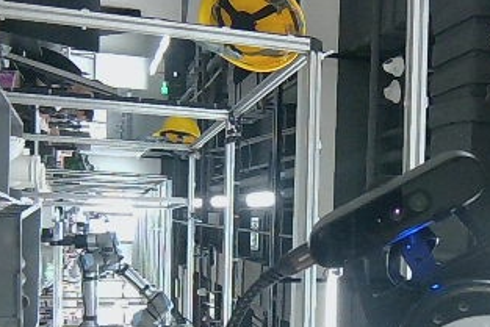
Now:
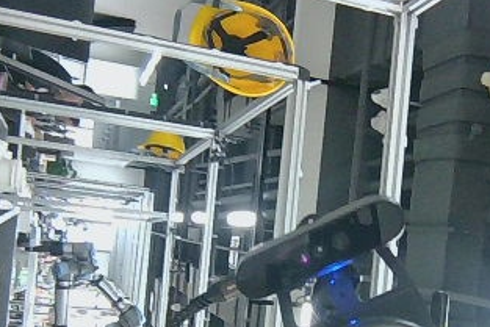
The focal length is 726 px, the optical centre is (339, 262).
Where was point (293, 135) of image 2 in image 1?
[310, 108]
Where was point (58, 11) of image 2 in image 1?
[66, 1]
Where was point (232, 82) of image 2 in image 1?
[244, 58]
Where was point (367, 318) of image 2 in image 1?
moved
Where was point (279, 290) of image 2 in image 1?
moved
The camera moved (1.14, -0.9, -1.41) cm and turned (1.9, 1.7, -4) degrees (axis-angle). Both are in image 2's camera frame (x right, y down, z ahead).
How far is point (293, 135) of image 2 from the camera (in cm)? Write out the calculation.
In image 1: (310, 108)
Lens distortion: small
Corrected for the turn = (310, 108) rotated by (-1.9, -1.7, 4) degrees = (299, 130)
Parallax in x = 299 - 293 = 6 px, too small to triangulate
Depth ~ 191.3 cm
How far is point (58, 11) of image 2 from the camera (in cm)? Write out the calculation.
In image 1: (66, 1)
Lens distortion: small
Corrected for the turn = (66, 1) rotated by (-1.9, -1.7, 4) degrees = (63, 6)
Parallax in x = 63 - 58 = 5 px, too small to triangulate
Depth ~ 207.8 cm
